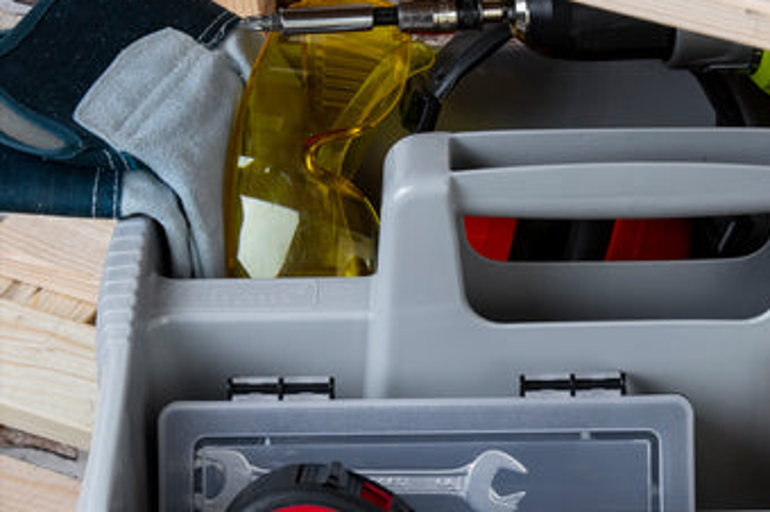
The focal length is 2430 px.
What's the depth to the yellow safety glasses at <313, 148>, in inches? About 44.0 inches.
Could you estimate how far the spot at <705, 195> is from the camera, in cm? I'd say 101.7 centimeters.
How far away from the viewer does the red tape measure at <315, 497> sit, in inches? 36.8 inches from the camera.
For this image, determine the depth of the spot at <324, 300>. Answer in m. It's roughly 1.035 meters from the lens.
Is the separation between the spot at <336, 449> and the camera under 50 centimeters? nope
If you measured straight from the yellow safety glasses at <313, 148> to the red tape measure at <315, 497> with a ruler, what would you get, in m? About 0.239 meters, straight-line.
